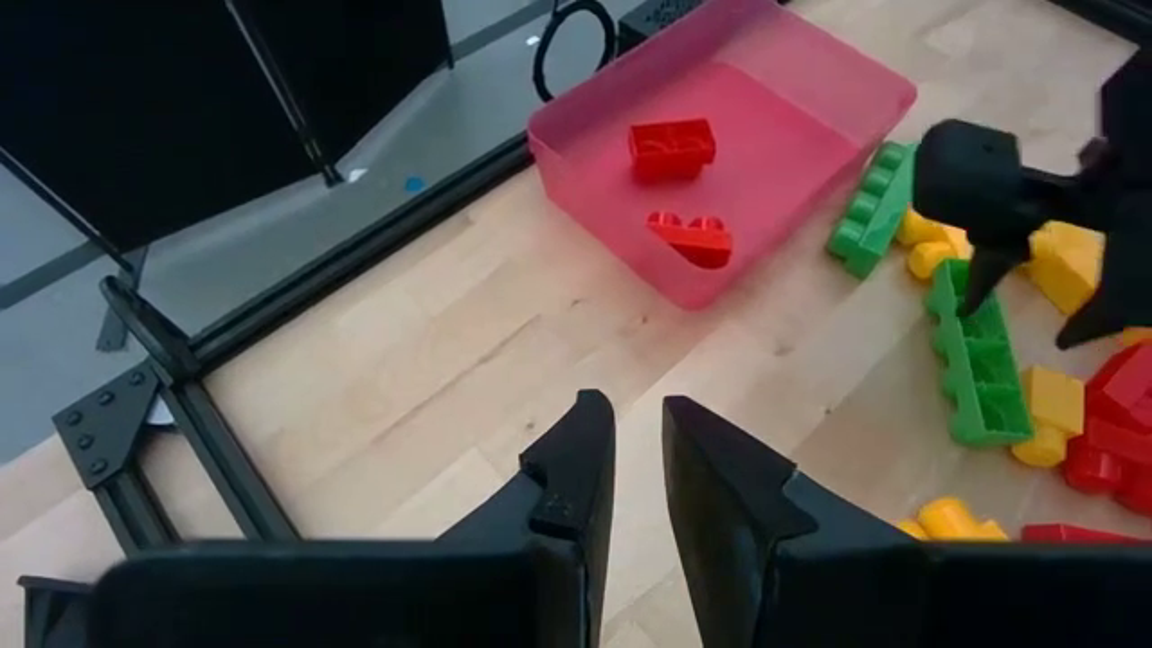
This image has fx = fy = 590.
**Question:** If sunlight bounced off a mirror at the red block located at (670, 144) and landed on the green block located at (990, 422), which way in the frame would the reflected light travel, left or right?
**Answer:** right

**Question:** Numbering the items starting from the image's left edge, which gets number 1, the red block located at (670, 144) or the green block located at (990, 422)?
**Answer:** the red block

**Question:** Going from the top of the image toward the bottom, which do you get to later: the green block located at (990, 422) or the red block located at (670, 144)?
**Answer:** the green block

